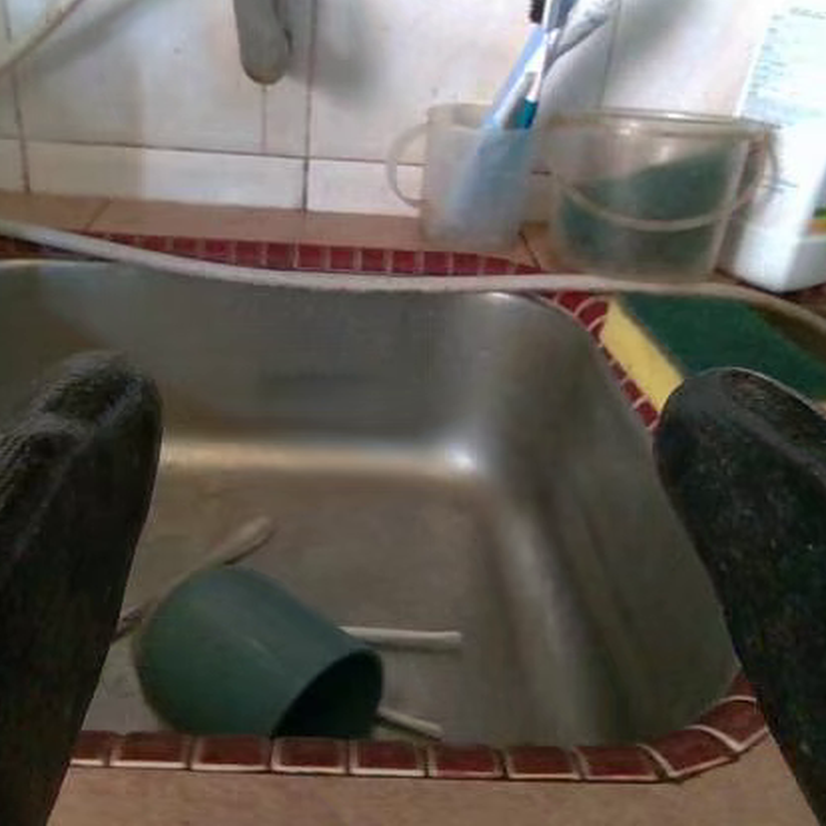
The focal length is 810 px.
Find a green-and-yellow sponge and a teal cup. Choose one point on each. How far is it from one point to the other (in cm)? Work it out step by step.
Green-and-yellow sponge: at (665, 338), depth ≈ 36.5 cm
Teal cup: at (236, 657), depth ≈ 33.6 cm
Offset across the image ≈ 23.3 cm
Depth offset = 36.5 - 33.6 = 2.9 cm
Distance = sqrt(offset across the image^2 + depth offset^2) = sqrt(23.3^2 + 2.9^2) = 23.5 cm
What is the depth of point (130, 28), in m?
0.49
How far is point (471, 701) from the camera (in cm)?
39.5
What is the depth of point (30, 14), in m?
0.49
